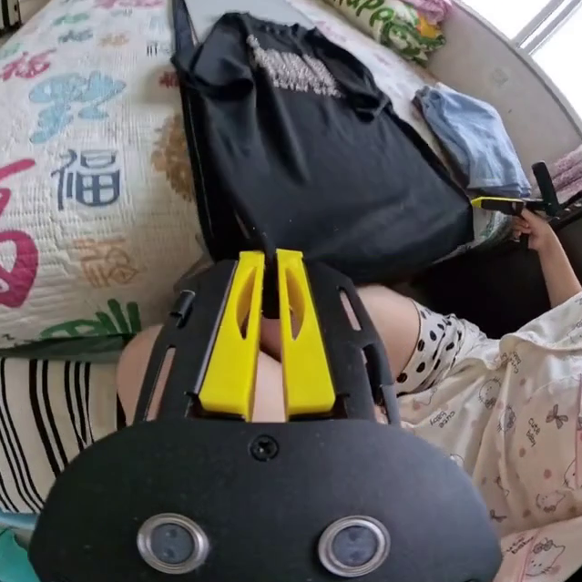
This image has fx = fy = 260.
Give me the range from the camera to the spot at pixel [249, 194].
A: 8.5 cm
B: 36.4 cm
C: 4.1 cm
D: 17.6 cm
B: 36.4 cm
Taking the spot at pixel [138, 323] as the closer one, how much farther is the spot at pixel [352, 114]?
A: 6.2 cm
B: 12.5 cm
B: 12.5 cm
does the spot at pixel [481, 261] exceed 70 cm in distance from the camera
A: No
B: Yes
B: Yes
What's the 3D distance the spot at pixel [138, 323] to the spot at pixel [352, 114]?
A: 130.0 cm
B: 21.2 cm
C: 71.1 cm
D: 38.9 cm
C: 71.1 cm
